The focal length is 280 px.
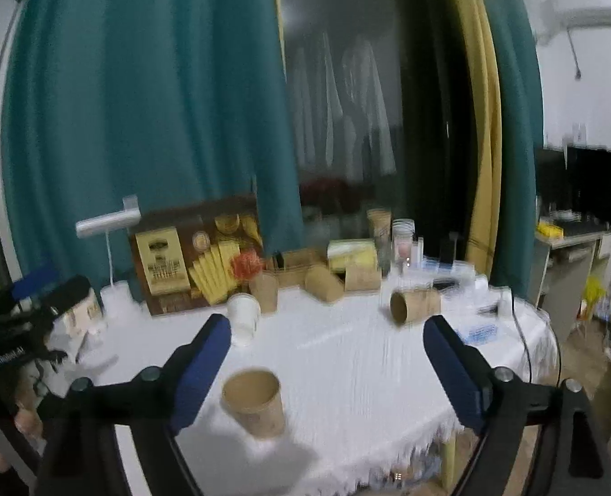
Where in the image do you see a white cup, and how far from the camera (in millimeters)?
(244, 315), 523 millimeters

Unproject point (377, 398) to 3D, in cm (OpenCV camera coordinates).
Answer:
(10.1, 22.2, 35.3)

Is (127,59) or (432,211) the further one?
(432,211)

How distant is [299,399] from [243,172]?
57.3 cm

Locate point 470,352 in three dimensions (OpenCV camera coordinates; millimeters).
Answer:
(56, 37, 78)

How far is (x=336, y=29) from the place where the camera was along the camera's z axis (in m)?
1.015

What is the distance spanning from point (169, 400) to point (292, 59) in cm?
126.3

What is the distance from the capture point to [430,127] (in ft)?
3.636

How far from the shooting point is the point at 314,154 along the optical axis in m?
1.211

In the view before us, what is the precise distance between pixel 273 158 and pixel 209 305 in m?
0.409

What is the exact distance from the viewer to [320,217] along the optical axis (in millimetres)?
1275

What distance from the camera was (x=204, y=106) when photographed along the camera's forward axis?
0.638 m

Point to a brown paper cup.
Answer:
(254, 405)

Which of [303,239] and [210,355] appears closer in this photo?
[210,355]

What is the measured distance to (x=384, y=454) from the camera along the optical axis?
277mm

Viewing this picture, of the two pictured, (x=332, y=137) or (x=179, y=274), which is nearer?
(x=179, y=274)

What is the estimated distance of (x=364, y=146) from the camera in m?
1.310

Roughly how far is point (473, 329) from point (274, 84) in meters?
0.707

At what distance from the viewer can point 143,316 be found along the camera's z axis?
2.065ft
